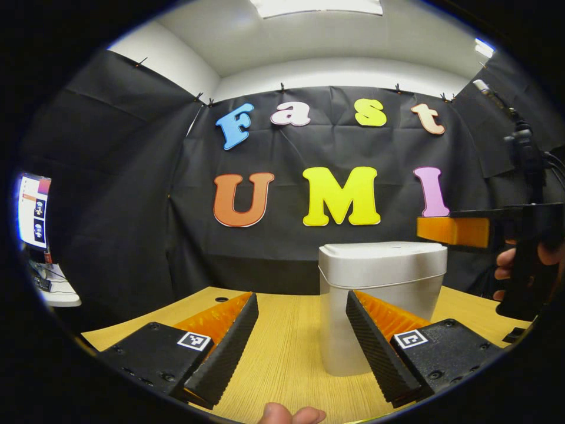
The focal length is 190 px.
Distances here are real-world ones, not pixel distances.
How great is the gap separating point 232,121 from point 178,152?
385 millimetres

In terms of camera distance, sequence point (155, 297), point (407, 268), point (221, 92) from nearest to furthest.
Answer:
point (407, 268), point (155, 297), point (221, 92)

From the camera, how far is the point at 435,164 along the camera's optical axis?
27.56 inches

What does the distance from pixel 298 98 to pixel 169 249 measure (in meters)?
1.21

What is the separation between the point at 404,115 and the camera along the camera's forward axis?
80.1 centimetres

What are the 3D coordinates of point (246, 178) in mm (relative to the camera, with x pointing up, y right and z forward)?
(182, -178, 889)

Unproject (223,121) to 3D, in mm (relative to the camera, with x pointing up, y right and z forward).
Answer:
(636, -383, 1004)

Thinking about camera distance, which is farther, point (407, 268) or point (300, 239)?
point (300, 239)

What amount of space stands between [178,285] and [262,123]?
3.564ft

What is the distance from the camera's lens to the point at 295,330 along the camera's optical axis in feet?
1.30

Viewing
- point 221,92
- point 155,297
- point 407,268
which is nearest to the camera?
point 407,268

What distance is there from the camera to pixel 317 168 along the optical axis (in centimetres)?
83.1

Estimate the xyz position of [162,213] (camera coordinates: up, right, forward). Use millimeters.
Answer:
(-4, -620, 828)

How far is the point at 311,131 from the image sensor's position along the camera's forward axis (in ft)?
2.92

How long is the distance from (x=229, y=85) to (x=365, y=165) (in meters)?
1.25

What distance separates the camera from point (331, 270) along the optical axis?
0.726 feet

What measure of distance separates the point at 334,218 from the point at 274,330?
0.55m

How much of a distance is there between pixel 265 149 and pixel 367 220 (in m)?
0.63

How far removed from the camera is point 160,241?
0.79m

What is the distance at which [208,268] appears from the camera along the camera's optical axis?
0.81m

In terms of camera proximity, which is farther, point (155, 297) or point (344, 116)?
point (344, 116)

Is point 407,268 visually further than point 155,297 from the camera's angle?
No

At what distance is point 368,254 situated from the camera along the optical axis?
20.1 cm
